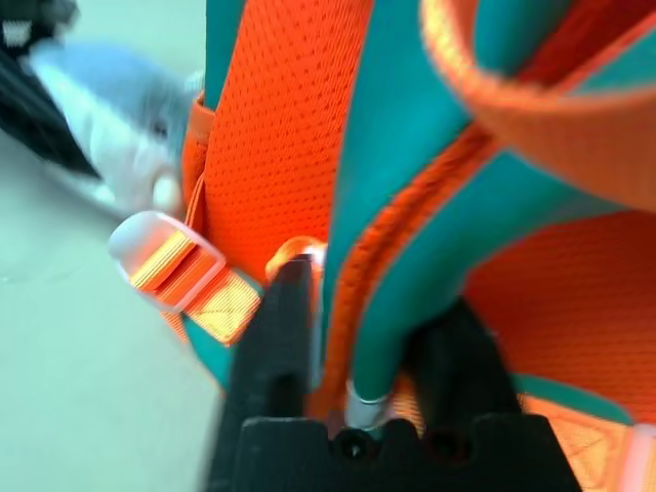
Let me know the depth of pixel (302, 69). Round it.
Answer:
11 centimetres.
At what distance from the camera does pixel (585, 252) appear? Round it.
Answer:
10 centimetres.
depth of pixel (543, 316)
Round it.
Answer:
11 centimetres.
